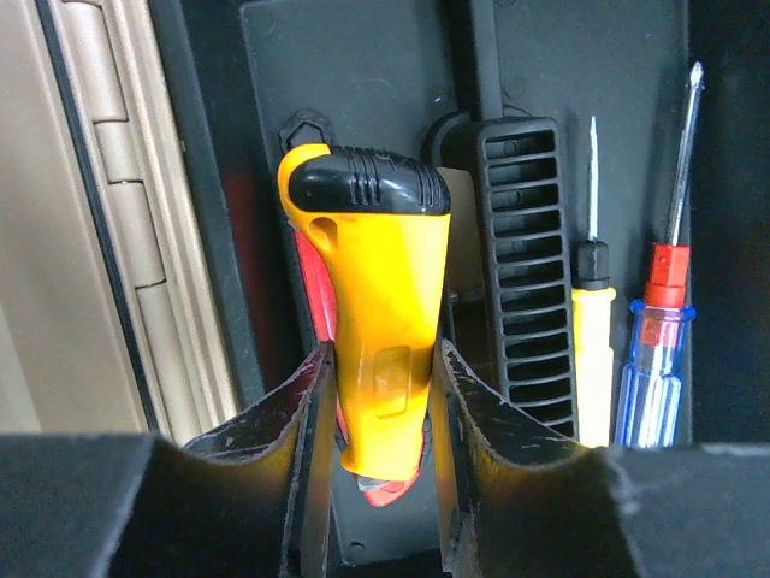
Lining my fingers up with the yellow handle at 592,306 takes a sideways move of 8.4 cm right.
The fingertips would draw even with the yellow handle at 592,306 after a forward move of 3.7 cm.
